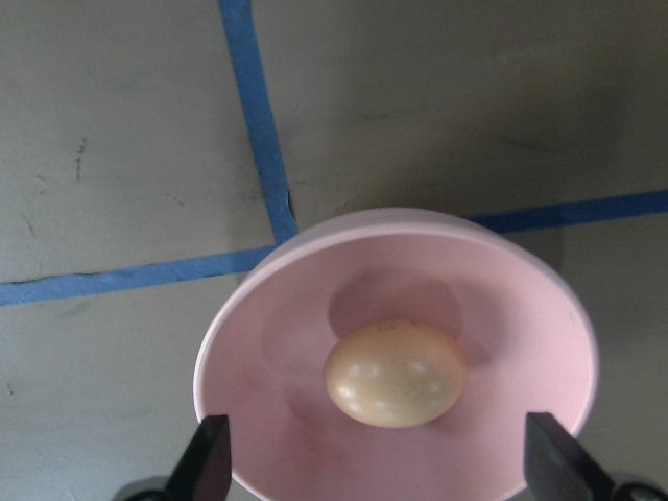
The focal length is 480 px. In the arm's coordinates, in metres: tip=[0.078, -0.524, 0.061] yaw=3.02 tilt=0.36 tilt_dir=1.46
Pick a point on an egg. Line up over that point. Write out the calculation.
Egg: at (395, 373)
Going straight down, the gripper lands at: (368, 372)
Gap right in the picture ≈ 0.010 m
Gap up in the picture ≈ 0.000 m
Picture right, in the arm's axes = (cos(yaw), sin(yaw)) = (cos(3.02), sin(3.02)) = (-0.993, 0.121)
Picture up, in the arm's axes = (-sin(yaw), cos(yaw)) = (-0.121, -0.993)
Move = gap right * picture right + gap up * picture up = 0.010 * (-0.993, 0.121) + 0.000 * (-0.121, -0.993) = (-0.010, 0.001) m
Target = tip + move = (0.078, -0.524) + (-0.010, 0.001) = (0.068, -0.523) m
Distance to move = sqrt((-0.010)^2 + 0.001^2) = 0.010 m
Lined up before moving (within 0.02 m)? 0.010 < 0.02, so yes
